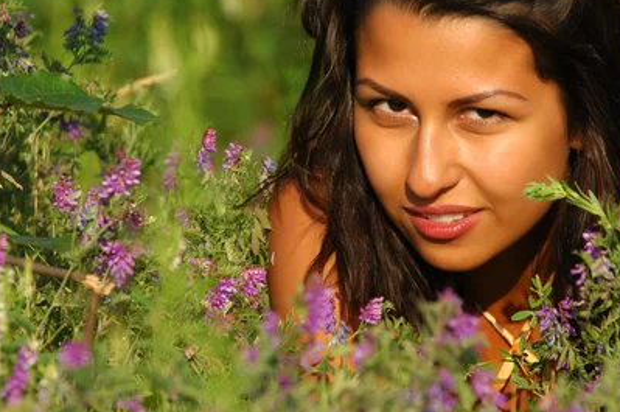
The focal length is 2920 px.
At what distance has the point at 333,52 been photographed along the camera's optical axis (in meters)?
7.19

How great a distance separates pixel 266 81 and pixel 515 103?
5757mm

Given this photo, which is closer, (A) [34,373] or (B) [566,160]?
(A) [34,373]

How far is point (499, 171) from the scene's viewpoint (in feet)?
20.9

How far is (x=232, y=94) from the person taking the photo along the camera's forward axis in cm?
1154

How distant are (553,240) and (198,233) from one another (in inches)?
41.5

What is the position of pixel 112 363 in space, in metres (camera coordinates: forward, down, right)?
(5.30, 0.28, -0.36)

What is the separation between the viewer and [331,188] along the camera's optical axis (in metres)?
7.30

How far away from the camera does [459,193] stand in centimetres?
639

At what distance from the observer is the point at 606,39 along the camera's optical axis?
692 centimetres

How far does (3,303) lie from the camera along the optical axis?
423 centimetres

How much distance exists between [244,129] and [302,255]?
13.1ft

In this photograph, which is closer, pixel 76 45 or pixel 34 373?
pixel 34 373

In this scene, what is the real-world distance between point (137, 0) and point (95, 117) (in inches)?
192

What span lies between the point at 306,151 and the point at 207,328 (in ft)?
6.89

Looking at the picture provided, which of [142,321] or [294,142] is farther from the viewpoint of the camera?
[294,142]

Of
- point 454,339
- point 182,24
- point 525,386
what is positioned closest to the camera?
point 454,339

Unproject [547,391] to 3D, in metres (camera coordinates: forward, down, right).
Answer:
(5.51, 0.35, 0.45)

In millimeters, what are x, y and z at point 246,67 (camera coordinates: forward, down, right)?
(12239, -579, -267)

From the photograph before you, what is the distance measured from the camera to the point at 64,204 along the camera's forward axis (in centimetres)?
613

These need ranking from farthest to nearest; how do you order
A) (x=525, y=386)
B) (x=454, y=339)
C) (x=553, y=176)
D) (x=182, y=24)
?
1. (x=182, y=24)
2. (x=553, y=176)
3. (x=525, y=386)
4. (x=454, y=339)

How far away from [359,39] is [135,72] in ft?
15.2

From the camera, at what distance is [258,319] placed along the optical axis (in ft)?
19.8
